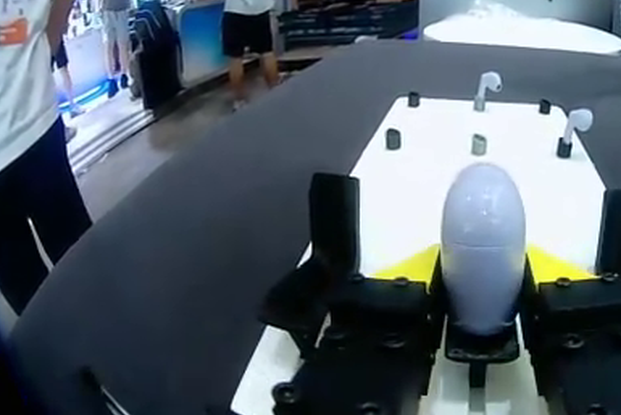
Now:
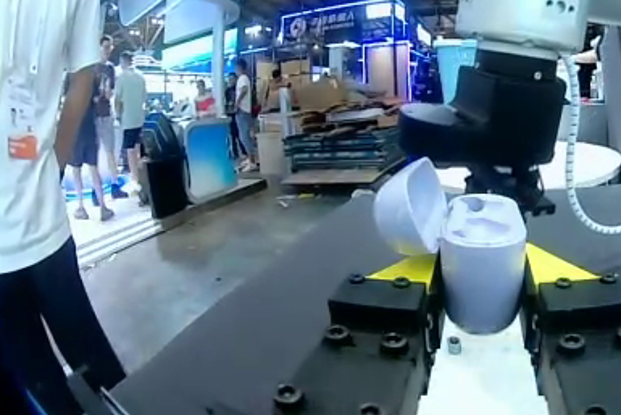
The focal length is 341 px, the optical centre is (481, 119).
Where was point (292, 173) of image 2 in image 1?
[286, 50]
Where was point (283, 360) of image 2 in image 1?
[277, 168]
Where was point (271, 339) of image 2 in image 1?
[266, 151]
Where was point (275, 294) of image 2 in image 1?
[273, 114]
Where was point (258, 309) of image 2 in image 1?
[254, 127]
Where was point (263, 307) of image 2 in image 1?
[259, 125]
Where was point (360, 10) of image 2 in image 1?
out of view
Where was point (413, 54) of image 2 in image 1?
out of view
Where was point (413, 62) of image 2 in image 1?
out of view
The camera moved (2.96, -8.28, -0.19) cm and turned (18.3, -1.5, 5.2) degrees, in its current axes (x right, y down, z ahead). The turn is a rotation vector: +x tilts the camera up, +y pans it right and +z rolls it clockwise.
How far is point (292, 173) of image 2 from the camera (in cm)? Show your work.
In image 1: (286, 50)
Lens distortion: too large to triangulate
Depth ≈ 288.4 cm
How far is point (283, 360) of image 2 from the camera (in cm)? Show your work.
In image 1: (277, 168)
Lens distortion: too large to triangulate
Depth ≈ 18.1 cm
